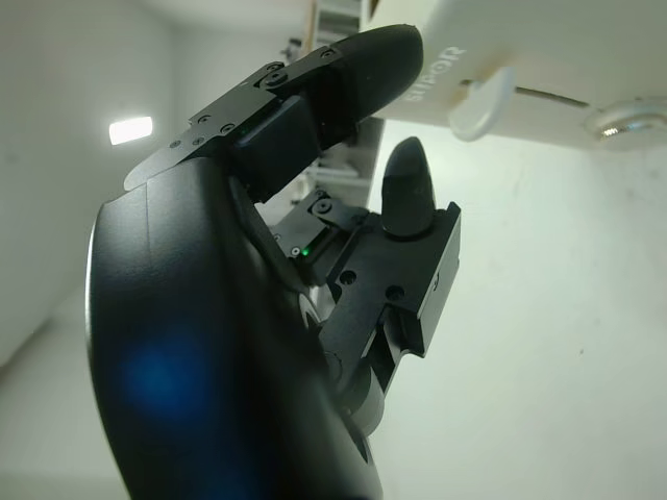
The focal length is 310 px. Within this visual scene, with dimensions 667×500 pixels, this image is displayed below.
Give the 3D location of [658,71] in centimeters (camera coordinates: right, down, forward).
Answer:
(12.6, -6.5, 11.1)

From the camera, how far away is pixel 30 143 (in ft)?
8.089

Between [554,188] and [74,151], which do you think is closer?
[554,188]

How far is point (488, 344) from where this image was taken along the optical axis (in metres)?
0.300

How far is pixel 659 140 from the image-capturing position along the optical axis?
137mm

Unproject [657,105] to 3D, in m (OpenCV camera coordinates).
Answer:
(0.141, -0.058, 0.126)

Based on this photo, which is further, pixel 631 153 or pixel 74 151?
pixel 74 151

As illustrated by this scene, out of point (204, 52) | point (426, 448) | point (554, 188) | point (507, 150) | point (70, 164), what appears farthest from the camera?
point (204, 52)

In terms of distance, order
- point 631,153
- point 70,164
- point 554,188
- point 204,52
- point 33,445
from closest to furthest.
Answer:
point 631,153 < point 554,188 < point 33,445 < point 70,164 < point 204,52

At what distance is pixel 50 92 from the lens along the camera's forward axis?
2529 mm

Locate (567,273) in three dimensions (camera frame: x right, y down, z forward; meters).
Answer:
(0.173, 0.023, 0.220)

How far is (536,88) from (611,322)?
0.510ft

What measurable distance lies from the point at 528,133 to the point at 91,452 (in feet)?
10.576

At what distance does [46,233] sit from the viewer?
2679 mm

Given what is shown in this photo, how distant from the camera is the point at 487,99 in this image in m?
0.120

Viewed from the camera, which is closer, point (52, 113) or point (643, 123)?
point (643, 123)

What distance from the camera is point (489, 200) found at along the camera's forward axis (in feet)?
1.016

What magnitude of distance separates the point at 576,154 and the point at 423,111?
144 millimetres

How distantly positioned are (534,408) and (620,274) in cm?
12.8

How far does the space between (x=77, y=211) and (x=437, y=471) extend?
3.535 m

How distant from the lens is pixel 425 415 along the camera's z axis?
1.381ft

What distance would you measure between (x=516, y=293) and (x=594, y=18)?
222mm

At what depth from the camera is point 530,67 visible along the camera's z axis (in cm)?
11.7
